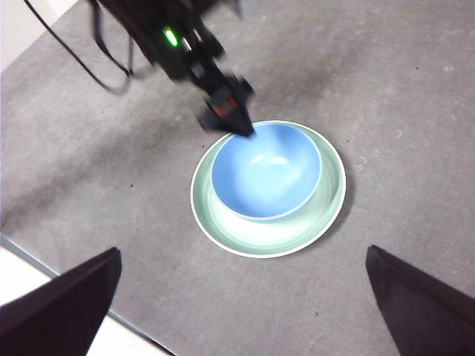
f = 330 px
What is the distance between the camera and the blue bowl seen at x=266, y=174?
Approximately 463 mm.

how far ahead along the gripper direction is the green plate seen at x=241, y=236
Something like 264 mm.

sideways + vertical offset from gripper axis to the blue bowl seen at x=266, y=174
Go 31 mm right and 93 mm down.

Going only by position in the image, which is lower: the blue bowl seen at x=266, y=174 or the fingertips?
The fingertips are lower in the image.

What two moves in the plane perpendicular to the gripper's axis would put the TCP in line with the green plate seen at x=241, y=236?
Move 3 mm left and 153 mm down.

